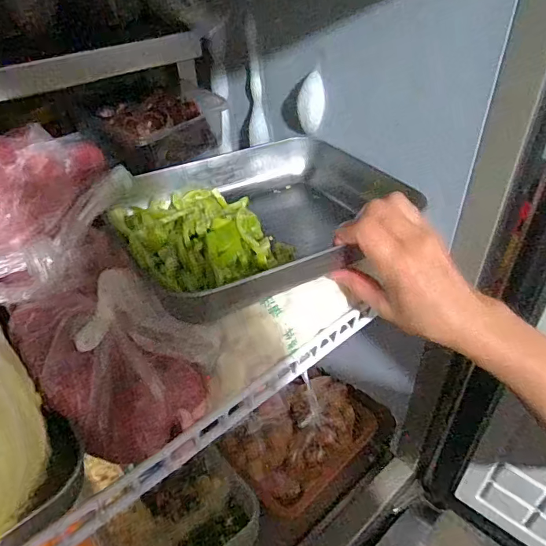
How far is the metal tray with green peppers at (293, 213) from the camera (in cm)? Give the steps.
Opposite edges: (157, 294), (419, 190)
Actual size ≈ 26.3 cm
Size in pixels = √((419 - 157)² + (294 - 190)²) = 282 px
Focal length ≈ 450 px
Depth = focal length × actual size / size in pixels = 450 × 26.3 / 282 = 42.0 cm
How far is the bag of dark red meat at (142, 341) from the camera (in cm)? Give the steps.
Opposite edges: (46, 291), (184, 430)
Actual size ≈ 14.1 cm
Size in pixels = √((184 - 46)² + (430 - 291)²) = 196 px
Depth = focal length × actual size / size in pixels = 450 × 14.1 / 196 = 32.4 cm
